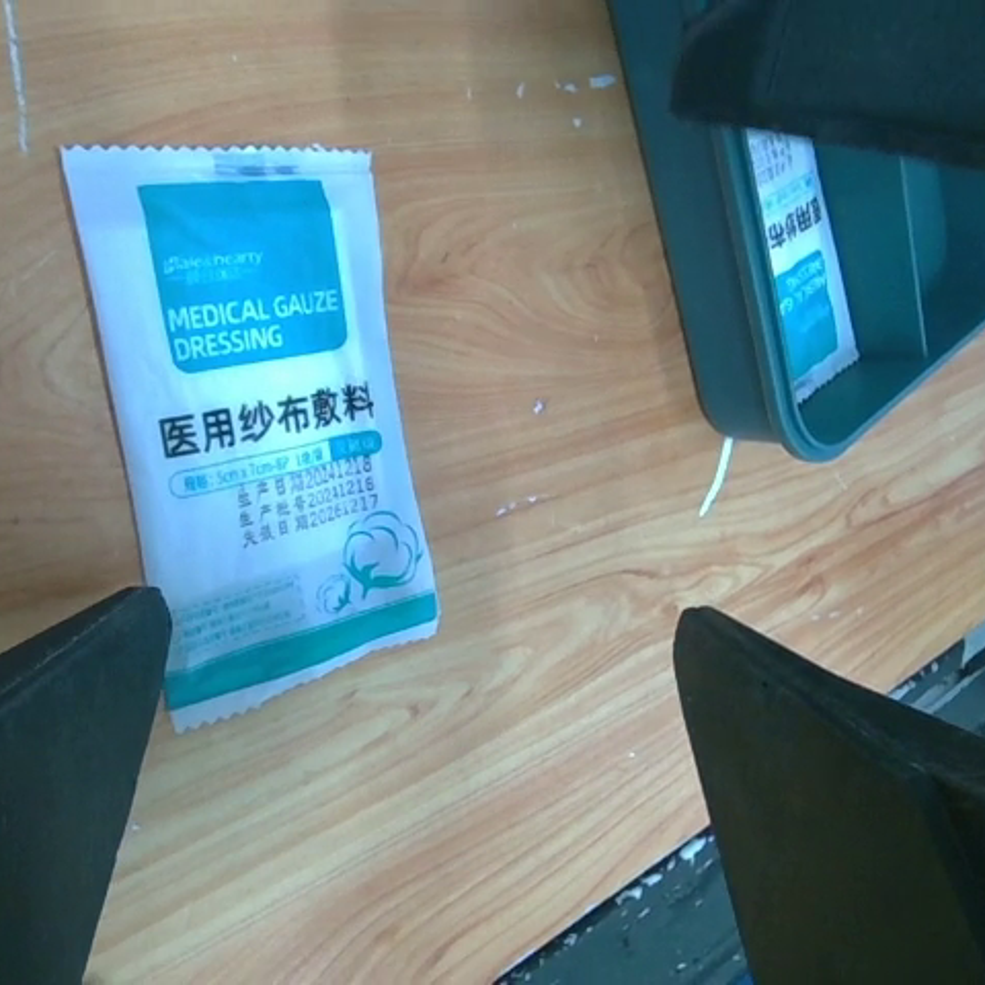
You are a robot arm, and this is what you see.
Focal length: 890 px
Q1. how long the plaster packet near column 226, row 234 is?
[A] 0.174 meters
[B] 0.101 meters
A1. [B] 0.101 meters

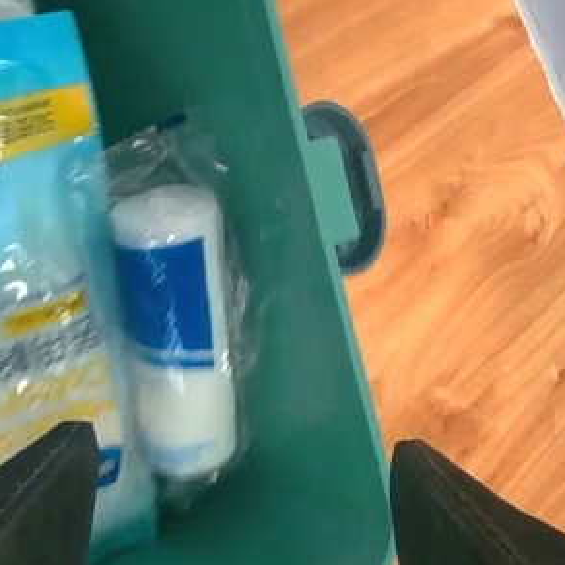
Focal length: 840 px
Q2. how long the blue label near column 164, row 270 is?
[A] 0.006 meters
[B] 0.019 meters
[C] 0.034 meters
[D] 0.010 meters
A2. [C] 0.034 meters

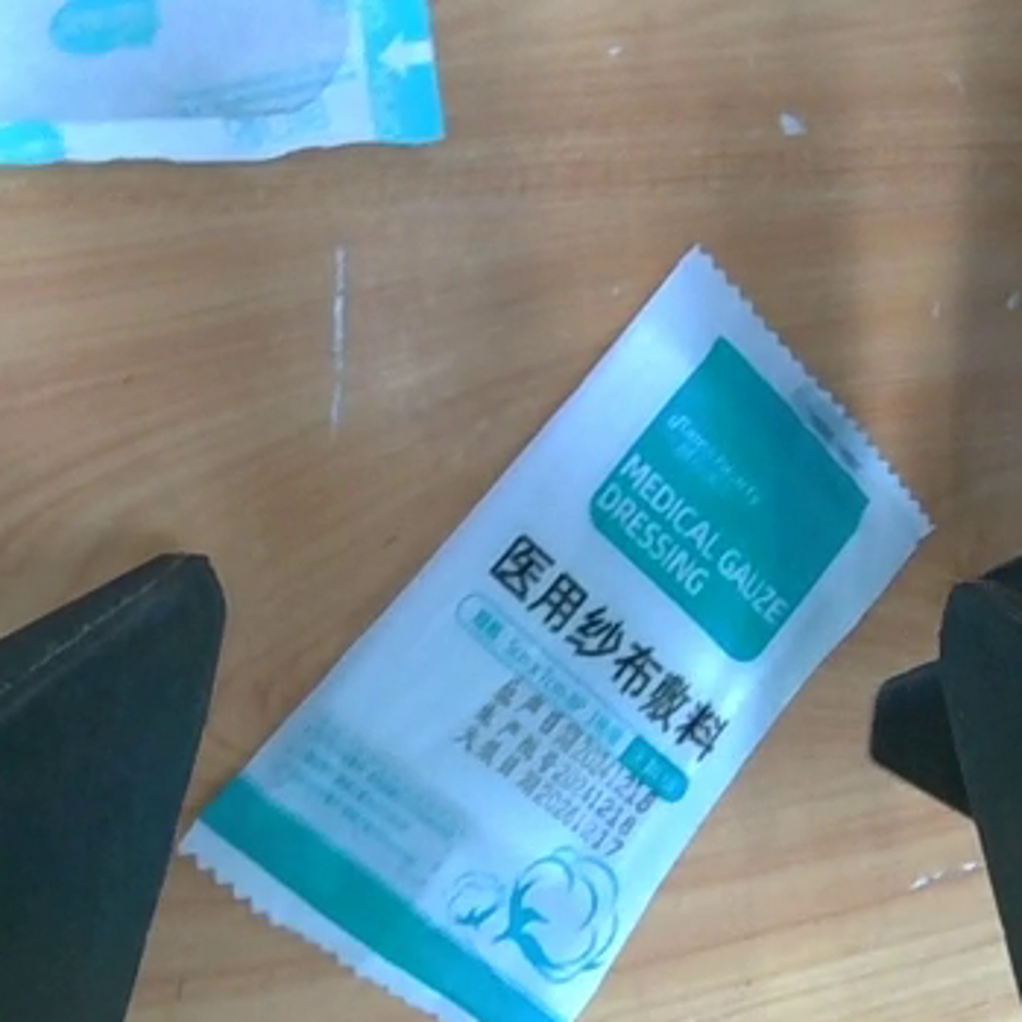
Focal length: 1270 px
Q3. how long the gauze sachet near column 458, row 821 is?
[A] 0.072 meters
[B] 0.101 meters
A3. [B] 0.101 meters

